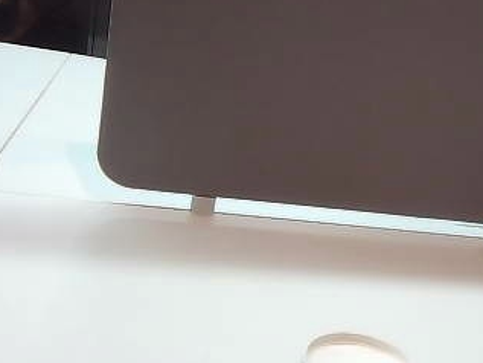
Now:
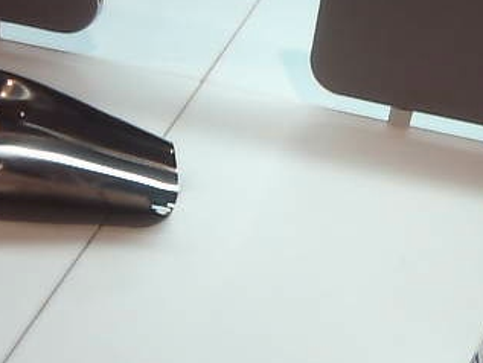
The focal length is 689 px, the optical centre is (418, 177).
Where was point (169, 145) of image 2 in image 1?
out of view
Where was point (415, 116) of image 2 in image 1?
[218, 202]
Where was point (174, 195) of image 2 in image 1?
out of view
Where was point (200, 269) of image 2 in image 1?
out of view
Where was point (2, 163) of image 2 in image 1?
out of view
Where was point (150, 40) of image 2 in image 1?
out of view
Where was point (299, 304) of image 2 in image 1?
out of view
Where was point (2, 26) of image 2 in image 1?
out of view
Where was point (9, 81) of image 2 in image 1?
out of view
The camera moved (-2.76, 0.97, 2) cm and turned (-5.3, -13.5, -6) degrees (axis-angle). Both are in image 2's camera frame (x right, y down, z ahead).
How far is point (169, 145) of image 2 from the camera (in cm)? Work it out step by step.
Match in image 1: out of view, so can't triangulate
Depth: about 49.2 cm
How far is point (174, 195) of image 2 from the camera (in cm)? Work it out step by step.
Match in image 1: out of view, so can't triangulate
Depth: about 46.6 cm
